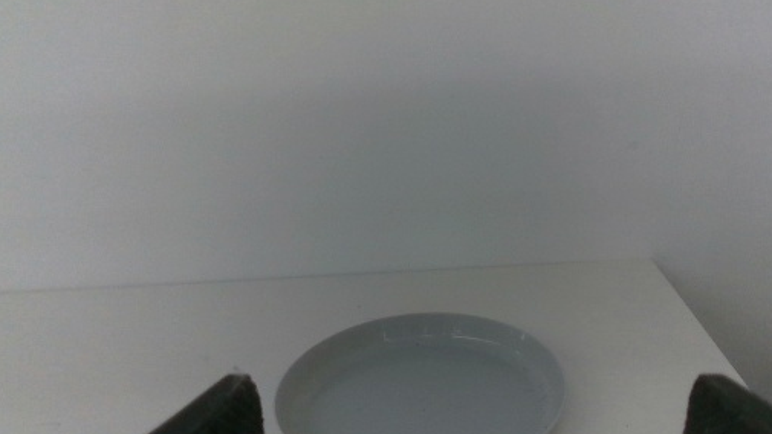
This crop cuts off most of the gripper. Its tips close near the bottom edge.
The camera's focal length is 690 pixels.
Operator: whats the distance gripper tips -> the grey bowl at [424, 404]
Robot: 345mm.
